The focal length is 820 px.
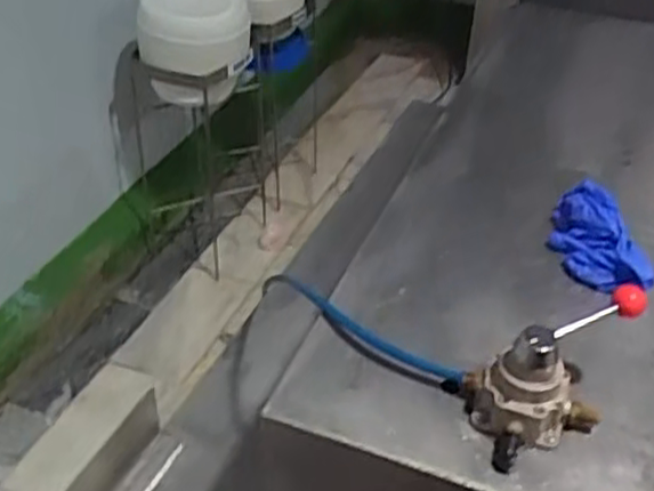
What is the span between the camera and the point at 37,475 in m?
1.745

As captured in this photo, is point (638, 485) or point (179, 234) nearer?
point (638, 485)

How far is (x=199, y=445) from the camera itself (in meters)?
0.856

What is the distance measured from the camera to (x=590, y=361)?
68.7 centimetres

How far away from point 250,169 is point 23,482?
129.4 cm

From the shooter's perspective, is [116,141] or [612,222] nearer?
[612,222]

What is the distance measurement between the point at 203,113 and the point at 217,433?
1.490 meters

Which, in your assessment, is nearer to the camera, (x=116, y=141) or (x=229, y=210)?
(x=116, y=141)

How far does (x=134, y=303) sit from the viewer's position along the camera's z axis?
89.05 inches

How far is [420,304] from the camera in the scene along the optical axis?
73.2cm

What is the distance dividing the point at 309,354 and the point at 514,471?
0.643 feet

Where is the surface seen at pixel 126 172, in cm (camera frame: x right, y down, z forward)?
(-58.1, -20.9, 235.2)

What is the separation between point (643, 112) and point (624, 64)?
80 mm

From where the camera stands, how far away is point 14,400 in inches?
75.79

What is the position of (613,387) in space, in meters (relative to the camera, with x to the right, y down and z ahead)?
(0.232, 0.115, 0.669)

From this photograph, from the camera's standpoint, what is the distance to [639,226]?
84.5 cm

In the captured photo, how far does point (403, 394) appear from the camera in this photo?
0.660 m

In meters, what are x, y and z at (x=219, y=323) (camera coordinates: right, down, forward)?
(-0.296, 0.216, 2.253)

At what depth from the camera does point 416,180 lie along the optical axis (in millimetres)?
890

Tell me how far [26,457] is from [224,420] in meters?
1.060

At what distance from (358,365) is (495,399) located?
124 millimetres

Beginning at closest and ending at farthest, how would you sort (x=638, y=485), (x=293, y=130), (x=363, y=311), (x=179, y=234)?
(x=638, y=485) → (x=363, y=311) → (x=179, y=234) → (x=293, y=130)

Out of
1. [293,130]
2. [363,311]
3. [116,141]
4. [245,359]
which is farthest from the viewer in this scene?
[293,130]
